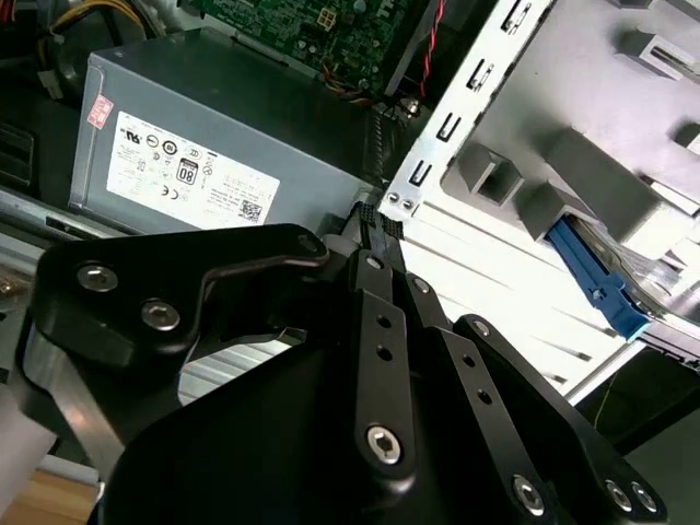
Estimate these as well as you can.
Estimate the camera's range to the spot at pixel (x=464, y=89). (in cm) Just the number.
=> 16.5
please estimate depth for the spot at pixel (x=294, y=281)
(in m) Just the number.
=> 0.106
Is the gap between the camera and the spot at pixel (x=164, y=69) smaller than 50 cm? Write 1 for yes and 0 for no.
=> 1
